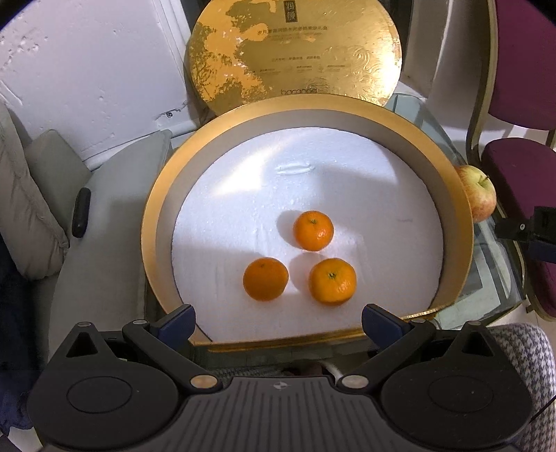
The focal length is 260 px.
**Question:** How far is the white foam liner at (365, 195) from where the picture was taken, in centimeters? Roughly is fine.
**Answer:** 32 cm

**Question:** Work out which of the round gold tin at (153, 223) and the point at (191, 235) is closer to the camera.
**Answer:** the round gold tin at (153, 223)

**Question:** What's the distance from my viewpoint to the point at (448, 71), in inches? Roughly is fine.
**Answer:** 15 in

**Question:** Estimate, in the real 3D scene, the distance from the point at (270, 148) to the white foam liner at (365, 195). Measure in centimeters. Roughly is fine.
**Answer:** 16 cm

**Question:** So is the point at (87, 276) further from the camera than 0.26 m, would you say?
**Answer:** yep

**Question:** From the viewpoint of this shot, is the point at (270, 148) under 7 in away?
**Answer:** nope

